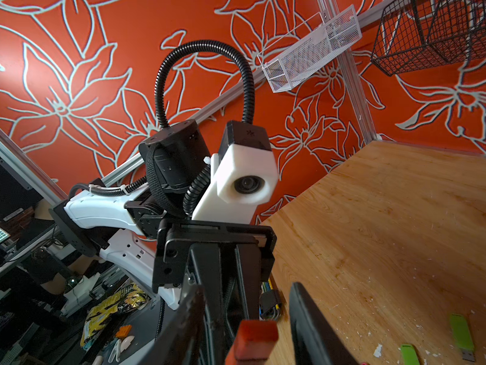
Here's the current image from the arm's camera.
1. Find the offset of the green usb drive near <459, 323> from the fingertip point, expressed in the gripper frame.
Right by 30.8 cm, then down by 22.3 cm, then forward by 11.8 cm
